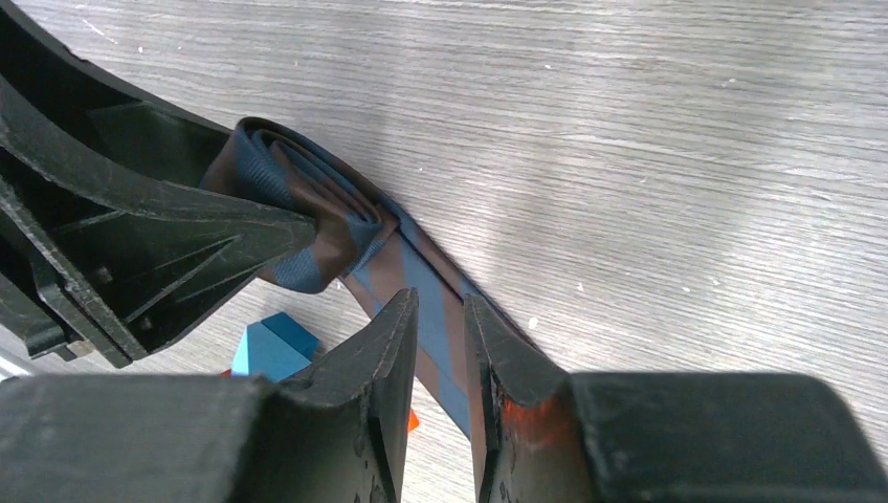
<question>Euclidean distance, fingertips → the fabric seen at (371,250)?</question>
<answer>0.095 m</answer>
